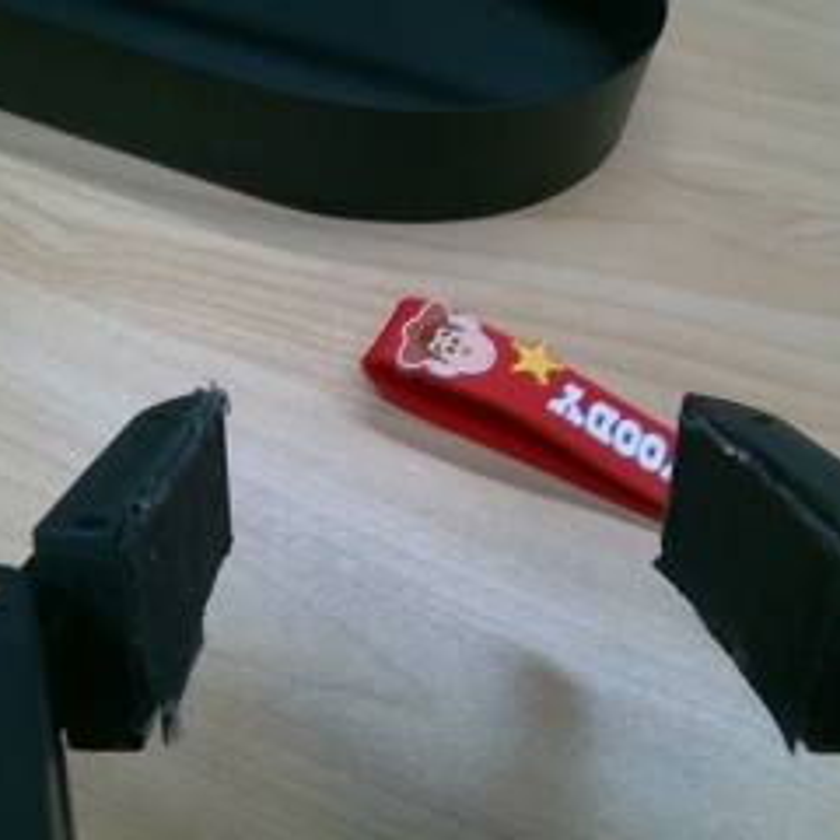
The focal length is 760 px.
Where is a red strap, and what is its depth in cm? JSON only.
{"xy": [484, 383], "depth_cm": 13.8}
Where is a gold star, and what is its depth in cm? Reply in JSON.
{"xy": [533, 362], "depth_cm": 14.1}
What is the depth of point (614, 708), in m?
0.12
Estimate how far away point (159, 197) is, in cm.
18.0
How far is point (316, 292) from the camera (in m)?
0.17
